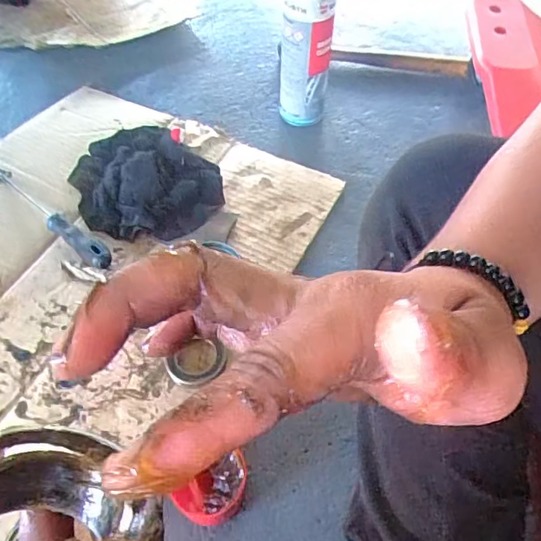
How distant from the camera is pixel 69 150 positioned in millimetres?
694

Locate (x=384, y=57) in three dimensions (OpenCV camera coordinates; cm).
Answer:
(18.4, -34.4, 82.6)

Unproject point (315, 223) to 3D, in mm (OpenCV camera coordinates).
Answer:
(56, -58, 636)

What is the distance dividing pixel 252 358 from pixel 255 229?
19.43 inches

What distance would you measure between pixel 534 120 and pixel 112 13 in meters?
0.824

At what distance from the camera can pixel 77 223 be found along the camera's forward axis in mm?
637

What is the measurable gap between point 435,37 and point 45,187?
2.216 feet

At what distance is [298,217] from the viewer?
641 millimetres

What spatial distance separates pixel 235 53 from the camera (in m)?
0.850

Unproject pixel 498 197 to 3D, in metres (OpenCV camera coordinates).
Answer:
(0.122, -0.039, 0.275)

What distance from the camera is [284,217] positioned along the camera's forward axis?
0.644 meters

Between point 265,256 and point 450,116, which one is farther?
point 450,116

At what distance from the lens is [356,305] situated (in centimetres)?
15.5

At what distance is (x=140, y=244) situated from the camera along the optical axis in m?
0.612

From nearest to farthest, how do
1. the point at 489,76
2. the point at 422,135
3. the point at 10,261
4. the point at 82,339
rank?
the point at 82,339 → the point at 10,261 → the point at 489,76 → the point at 422,135

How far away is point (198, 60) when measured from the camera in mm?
835

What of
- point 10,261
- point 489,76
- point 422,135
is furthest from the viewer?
point 422,135

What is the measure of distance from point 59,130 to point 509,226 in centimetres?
63.5

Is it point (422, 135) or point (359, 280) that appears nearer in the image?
point (359, 280)

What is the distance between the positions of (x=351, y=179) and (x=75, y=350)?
591mm

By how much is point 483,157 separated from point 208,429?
1.170 feet

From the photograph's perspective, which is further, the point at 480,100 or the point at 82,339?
the point at 480,100

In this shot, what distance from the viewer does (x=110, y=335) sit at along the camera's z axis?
0.145m
